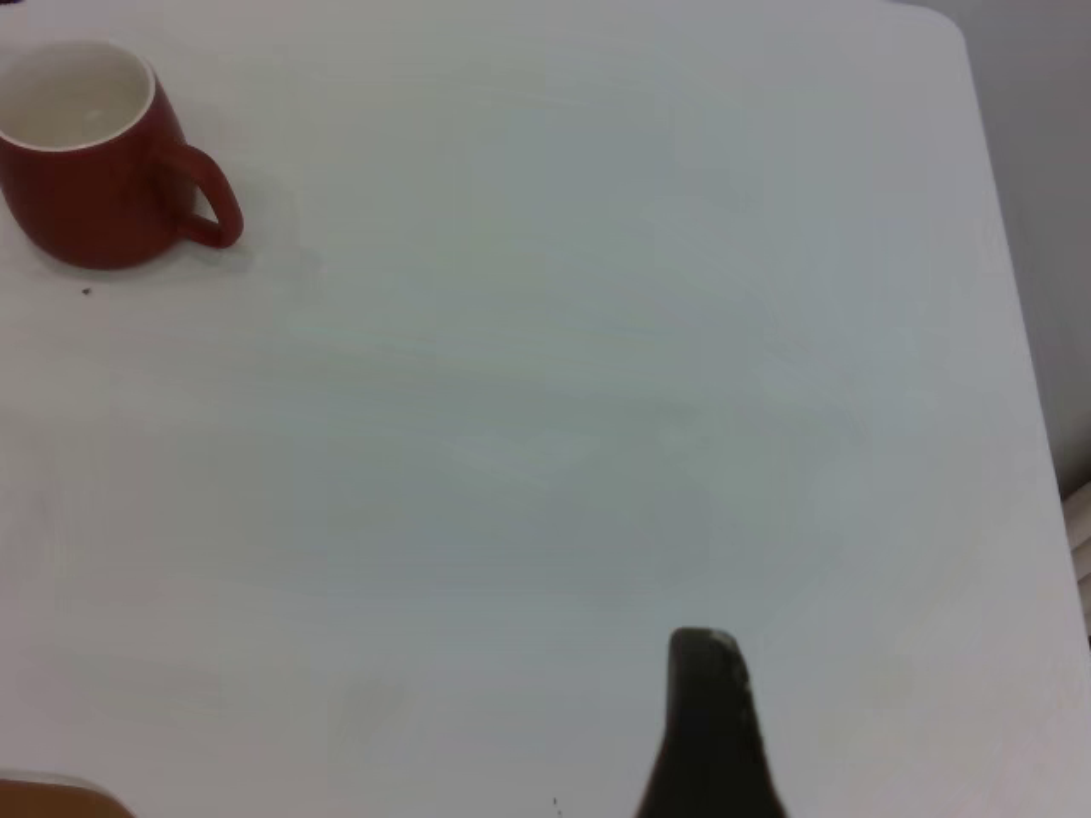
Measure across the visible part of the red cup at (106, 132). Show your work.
True size ≈ 10.7 cm
Opposite edges: (88, 42), (134, 264)
Size in pixels = √((134 − 88)² + (264 − 42)²) = 227 px
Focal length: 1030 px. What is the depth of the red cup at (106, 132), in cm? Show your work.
Depth = focal length × true size ÷ size in pixels = 1030 × 10.7 ÷ 227 = 48.6 cm
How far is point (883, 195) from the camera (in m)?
0.612
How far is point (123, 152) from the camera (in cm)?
48.1
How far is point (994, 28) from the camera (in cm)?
67.3
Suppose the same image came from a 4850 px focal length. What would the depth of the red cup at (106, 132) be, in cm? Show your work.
Depth = focal length × true size ÷ size in pixels = 4850 × 10.7 ÷ 227 = 228.6 cm
